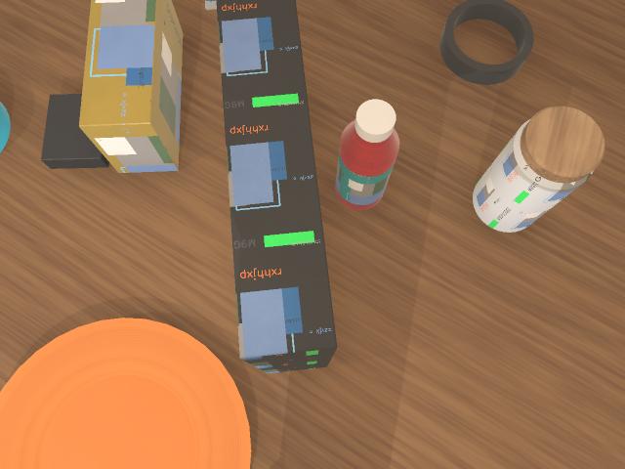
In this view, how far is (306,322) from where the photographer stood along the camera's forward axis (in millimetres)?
296

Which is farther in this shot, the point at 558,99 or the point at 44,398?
the point at 558,99

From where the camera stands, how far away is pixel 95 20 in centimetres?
47.3

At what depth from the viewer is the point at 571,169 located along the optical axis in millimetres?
390

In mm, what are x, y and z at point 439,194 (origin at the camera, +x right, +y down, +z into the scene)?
(128, -40, 530)

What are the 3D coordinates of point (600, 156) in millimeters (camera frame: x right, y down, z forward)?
(214, -58, 393)

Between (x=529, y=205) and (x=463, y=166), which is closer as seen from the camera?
(x=529, y=205)

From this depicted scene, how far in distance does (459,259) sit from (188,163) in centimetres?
28.6

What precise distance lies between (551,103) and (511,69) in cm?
5.8

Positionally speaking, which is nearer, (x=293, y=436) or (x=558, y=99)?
(x=293, y=436)

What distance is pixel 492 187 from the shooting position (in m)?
0.467

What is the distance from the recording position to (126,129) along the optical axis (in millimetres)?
451

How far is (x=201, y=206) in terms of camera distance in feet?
1.723

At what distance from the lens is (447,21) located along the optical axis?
1.843 ft

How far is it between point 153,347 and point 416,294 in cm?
24.6

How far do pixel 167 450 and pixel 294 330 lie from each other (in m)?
0.238

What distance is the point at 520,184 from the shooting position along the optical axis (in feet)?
1.389
